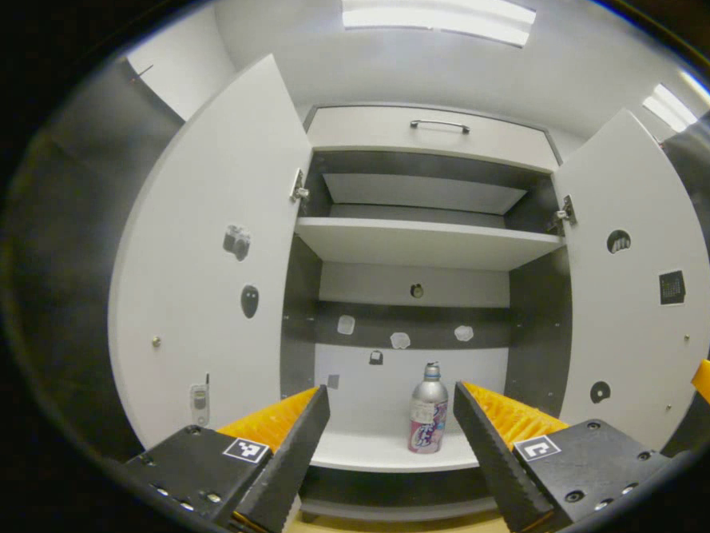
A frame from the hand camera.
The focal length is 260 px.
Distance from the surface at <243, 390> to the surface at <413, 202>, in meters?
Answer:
0.576 m
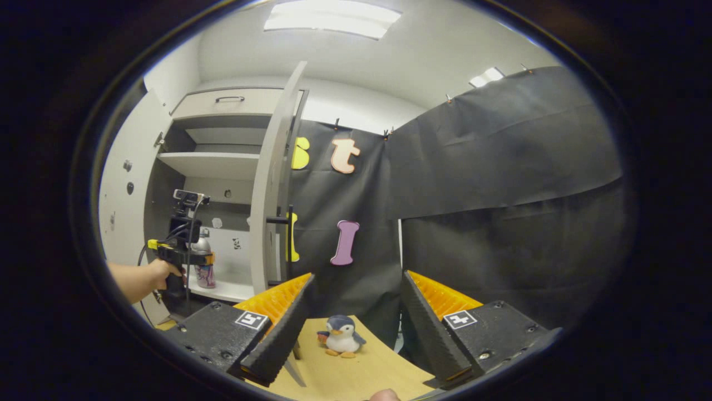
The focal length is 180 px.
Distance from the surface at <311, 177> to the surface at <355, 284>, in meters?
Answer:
0.830 m
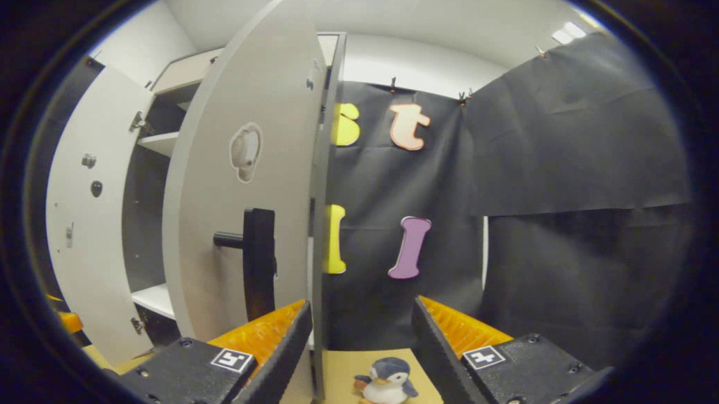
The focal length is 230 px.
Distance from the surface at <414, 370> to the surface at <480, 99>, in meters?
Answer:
1.387 m
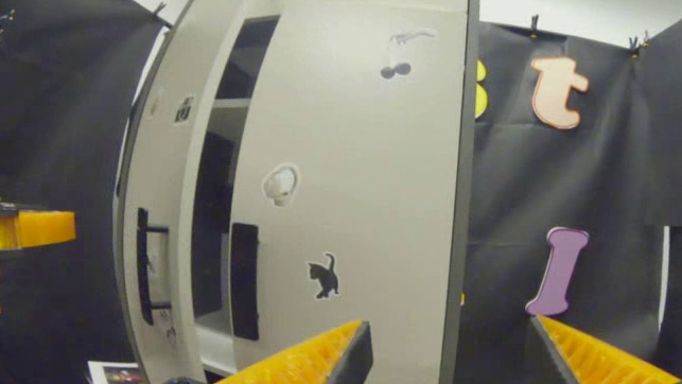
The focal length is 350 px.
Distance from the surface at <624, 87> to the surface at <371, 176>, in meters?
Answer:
1.052 m
